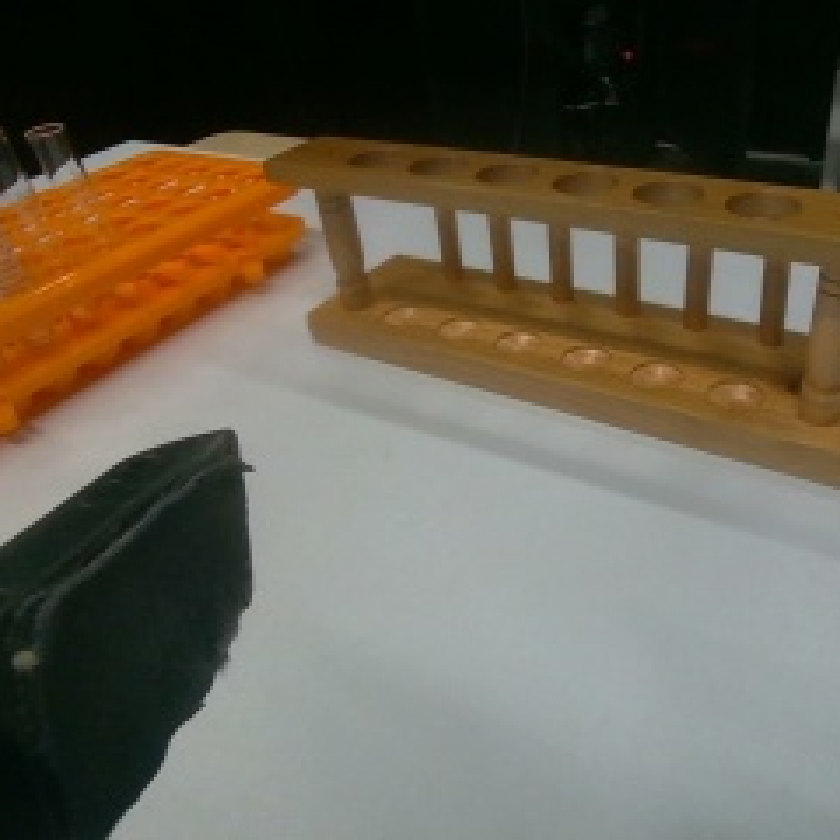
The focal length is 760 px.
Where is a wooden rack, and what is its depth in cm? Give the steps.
Position in the image: (754, 393)
Opposite edges: (569, 410), (599, 167)
Apparent size = √((599 - 569)² + (410 - 167)²) = 245 px
Actual size ≈ 8.9 cm
Distance = focal length · actual size / apparent size = 760 · 8.9 / 245 = 27.6 cm
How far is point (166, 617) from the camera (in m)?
0.071
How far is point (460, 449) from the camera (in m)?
0.283
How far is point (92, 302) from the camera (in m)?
0.339
